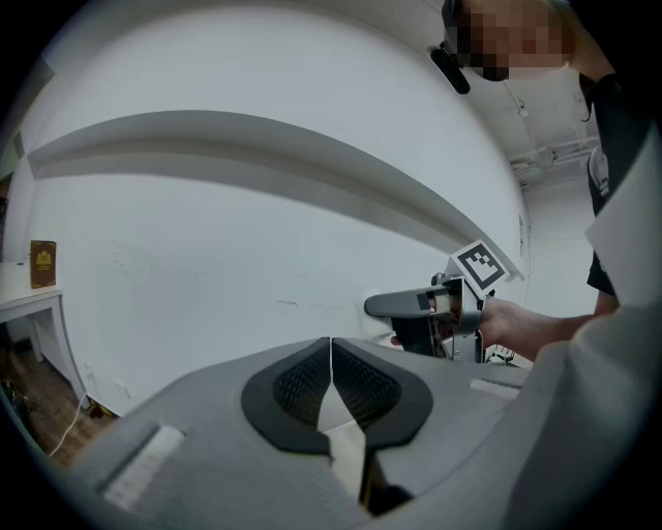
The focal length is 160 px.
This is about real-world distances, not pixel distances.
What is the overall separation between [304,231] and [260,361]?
0.510 meters

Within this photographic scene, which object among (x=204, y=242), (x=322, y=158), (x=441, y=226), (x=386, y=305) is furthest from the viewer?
(x=441, y=226)

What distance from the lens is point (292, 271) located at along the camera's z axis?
21.15 inches

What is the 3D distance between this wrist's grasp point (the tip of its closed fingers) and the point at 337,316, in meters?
0.512

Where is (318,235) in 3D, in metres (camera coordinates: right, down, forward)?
(-0.050, -0.104, 0.567)

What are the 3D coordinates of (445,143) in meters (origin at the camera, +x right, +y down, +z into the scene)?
(0.626, -0.663, 0.617)

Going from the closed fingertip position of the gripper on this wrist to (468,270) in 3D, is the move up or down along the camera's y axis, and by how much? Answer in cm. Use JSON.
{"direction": "up", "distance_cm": 4.5}

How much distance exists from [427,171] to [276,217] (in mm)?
644

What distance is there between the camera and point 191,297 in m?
0.424

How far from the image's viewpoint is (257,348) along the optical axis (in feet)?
1.627

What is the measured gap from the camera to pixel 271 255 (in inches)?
20.22

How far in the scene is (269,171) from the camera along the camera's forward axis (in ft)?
1.643

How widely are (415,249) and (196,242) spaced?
94.0cm

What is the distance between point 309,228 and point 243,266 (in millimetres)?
267

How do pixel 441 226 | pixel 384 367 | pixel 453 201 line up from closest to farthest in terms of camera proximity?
pixel 384 367 < pixel 453 201 < pixel 441 226

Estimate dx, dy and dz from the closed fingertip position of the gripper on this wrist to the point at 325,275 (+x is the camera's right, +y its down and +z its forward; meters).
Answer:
(-0.031, -0.007, 0.468)

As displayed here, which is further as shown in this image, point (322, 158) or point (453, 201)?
point (453, 201)

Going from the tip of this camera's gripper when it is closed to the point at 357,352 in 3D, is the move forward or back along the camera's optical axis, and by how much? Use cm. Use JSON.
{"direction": "back", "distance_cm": 2.5}

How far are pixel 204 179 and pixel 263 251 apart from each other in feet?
1.145

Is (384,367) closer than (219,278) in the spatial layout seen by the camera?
Yes

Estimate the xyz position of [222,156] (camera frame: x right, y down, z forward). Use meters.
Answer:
(-0.402, -0.395, 0.441)

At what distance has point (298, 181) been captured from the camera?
53.7 centimetres

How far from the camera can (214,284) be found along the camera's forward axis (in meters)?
0.451

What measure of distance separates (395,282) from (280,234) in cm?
54.0

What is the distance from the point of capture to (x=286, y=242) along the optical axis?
529mm

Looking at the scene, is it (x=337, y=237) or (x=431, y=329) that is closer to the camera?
(x=431, y=329)

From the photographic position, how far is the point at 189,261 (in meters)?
0.422
